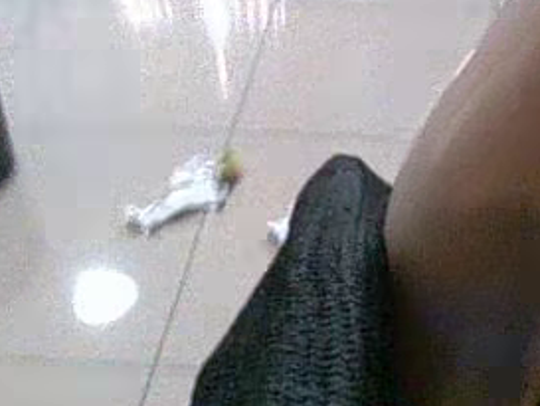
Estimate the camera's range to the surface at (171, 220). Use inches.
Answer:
About 48.3 inches.
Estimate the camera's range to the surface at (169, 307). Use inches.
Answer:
About 43.1 inches.
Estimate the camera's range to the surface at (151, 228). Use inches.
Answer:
About 48.0 inches.
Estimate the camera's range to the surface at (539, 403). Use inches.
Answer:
About 2.8 inches.
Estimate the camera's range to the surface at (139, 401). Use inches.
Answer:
About 38.9 inches.
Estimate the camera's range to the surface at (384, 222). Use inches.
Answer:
About 3.0 inches.
